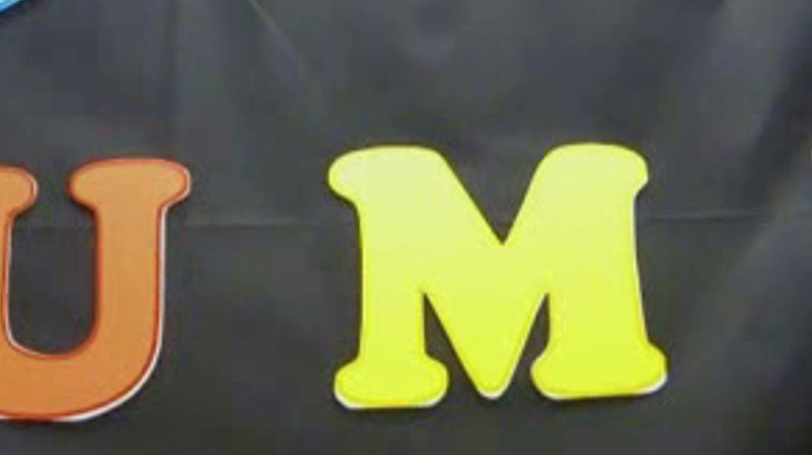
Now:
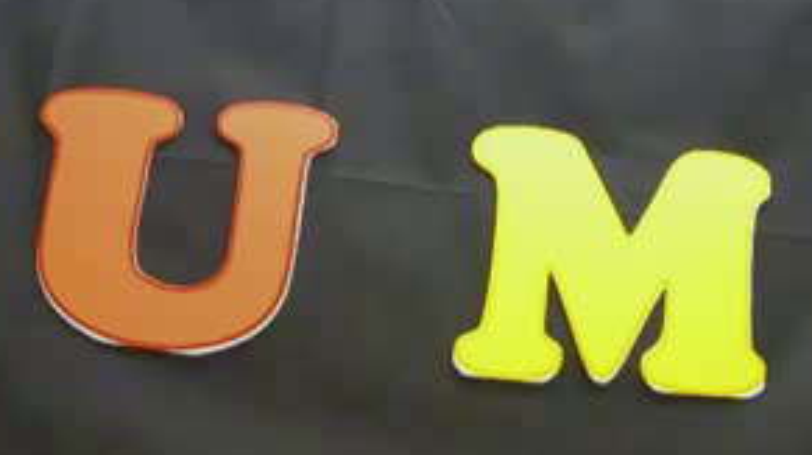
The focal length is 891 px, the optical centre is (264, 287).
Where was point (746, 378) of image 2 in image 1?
[646, 372]
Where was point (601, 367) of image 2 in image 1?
[490, 381]
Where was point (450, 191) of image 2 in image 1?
[311, 224]
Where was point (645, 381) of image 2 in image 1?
[539, 389]
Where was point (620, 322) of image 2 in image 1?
[504, 333]
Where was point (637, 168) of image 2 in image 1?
[502, 174]
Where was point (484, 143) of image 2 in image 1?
[340, 170]
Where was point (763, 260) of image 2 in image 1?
[648, 248]
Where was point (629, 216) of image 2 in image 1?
[499, 224]
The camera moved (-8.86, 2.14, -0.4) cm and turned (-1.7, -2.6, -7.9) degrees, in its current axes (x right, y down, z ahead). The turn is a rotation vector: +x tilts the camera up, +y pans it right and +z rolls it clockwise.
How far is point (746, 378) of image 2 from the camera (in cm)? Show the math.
Match in image 1: (646, 372)
Lens distortion: too large to triangulate
Depth by eye ≈ 79.2 cm
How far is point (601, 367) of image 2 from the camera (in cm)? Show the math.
Match in image 1: (490, 381)
Lens distortion: too large to triangulate
Depth by eye ≈ 81.4 cm
